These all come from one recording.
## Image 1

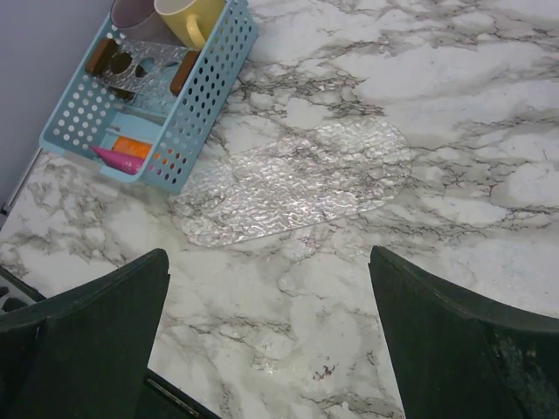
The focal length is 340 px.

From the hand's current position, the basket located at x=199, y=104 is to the left.
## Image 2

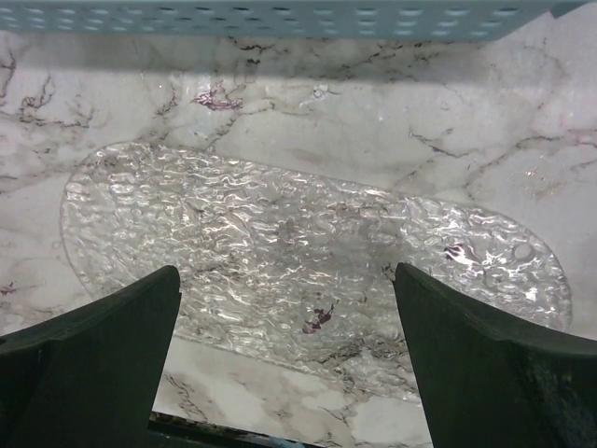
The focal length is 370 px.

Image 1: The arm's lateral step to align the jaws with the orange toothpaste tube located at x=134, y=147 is 20.7 centimetres left.
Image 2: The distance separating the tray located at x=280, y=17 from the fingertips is 10.4 centimetres.
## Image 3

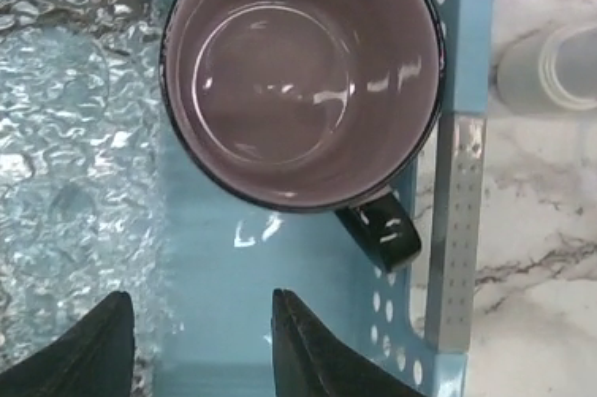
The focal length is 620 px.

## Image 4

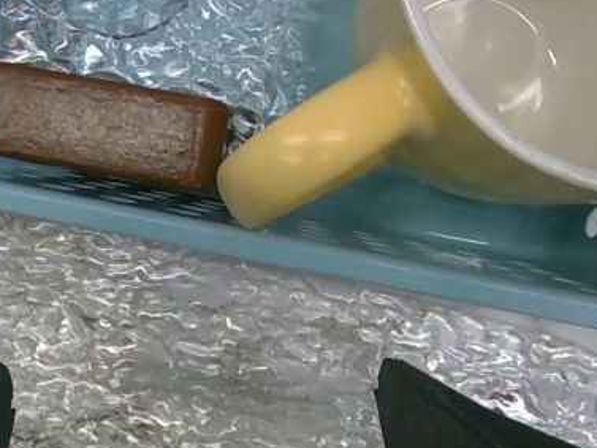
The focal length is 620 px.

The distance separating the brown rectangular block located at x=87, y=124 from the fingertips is 6.3 centimetres.
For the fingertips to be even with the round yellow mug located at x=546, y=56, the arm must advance 9.4 centimetres.
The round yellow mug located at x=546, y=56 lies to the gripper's right.
